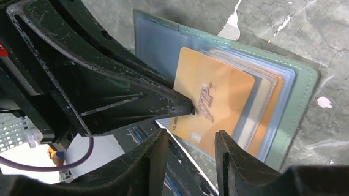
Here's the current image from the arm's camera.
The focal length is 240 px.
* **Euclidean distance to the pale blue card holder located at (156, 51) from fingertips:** 8.1 centimeters
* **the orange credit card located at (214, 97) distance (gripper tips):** 3.7 centimeters
